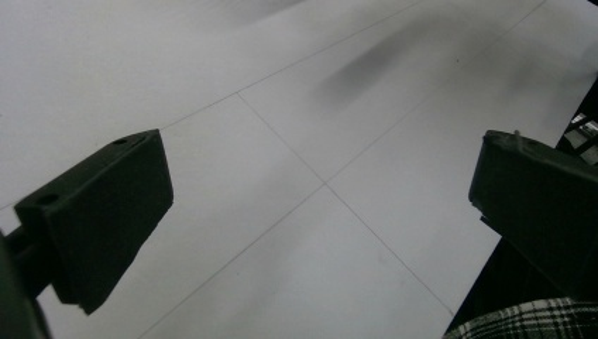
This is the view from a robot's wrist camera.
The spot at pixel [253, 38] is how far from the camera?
25.5 centimeters.
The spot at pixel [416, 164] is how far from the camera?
22.8 centimeters.
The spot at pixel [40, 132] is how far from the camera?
17.4 centimeters.
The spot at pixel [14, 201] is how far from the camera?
15.3 centimeters.
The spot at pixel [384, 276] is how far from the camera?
17.9 centimeters.
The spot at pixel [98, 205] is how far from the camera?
6.2 centimeters.
